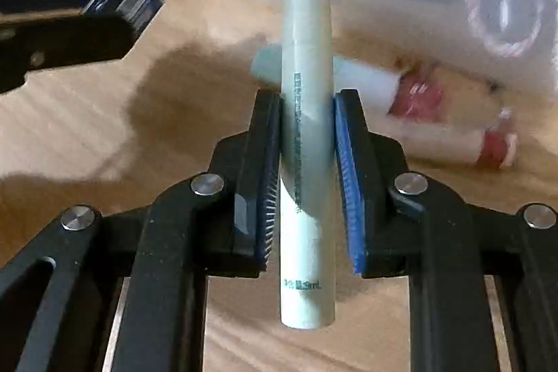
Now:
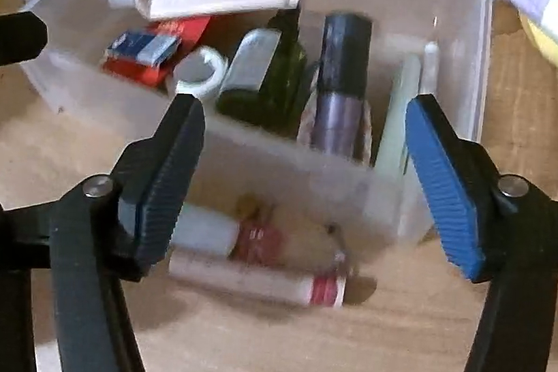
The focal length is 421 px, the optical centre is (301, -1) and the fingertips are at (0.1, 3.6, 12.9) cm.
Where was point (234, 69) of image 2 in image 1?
out of view
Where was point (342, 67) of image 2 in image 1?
out of view
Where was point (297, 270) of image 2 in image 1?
[463, 125]
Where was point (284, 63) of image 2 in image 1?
out of view
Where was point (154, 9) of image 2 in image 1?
out of view
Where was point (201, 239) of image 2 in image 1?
[360, 90]
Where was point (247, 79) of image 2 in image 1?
out of view
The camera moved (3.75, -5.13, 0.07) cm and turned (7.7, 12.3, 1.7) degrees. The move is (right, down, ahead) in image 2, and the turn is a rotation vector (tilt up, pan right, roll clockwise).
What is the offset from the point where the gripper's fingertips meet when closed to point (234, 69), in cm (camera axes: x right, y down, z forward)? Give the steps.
Same point in image 1: out of view, so can't triangulate
Depth by eye ~ 22.6 cm
Right of the camera = (x - centre x) * depth / focal length = (234 - 301) * 22.6 / 421 = -3.6 cm
Down from the camera = (y - centre y) * depth / focal length = (69 - (-1)) * 22.6 / 421 = 3.8 cm
From the fingertips = (right, down, depth) - fingertips = (-3.6, 3.8, 22.6) - (0.1, 3.6, 12.9) = (-3.7, 0.2, 9.7) cm
If I closed now, would that point be between the fingertips? no
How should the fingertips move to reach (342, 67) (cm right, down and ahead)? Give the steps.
Same point in image 1: out of view, so can't triangulate
Depth by eye ~ 21.1 cm
Right of the camera = (x - centre x) * depth / focal length = (342 - 301) * 21.1 / 421 = 2.1 cm
Down from the camera = (y - centre y) * depth / focal length = (67 - (-1)) * 21.1 / 421 = 3.4 cm
From the fingertips = (right, down, depth) - fingertips = (2.1, 3.4, 21.1) - (0.1, 3.6, 12.9) = (2.0, -0.2, 8.2) cm
If I closed now, would that point be between the fingertips? no
